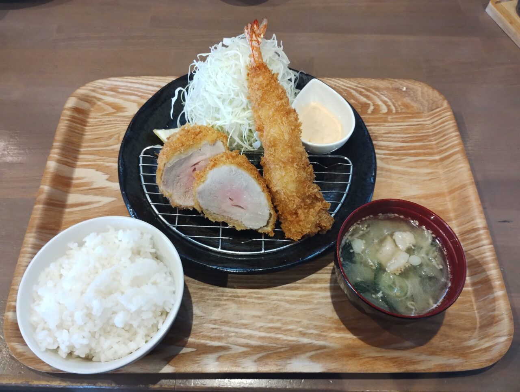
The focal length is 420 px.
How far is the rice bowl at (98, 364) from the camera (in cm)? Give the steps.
Edges: (16, 296), (182, 296)
Real size ~ 14.5 cm
Apparent size = 182 - 16 = 166 px
Distance = focal length * real size / apparent size = 420 * 14.5 / 166 = 36.7 cm
